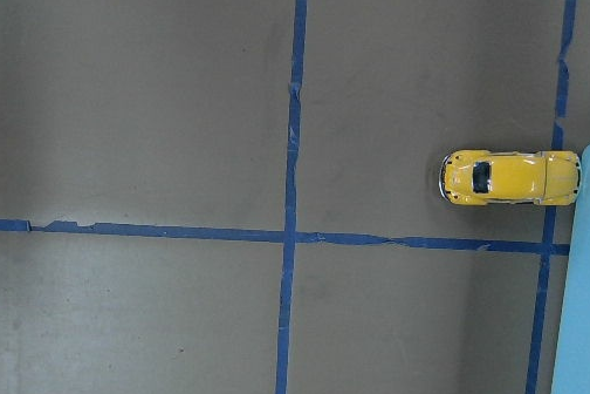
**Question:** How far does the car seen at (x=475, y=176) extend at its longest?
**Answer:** 118 millimetres

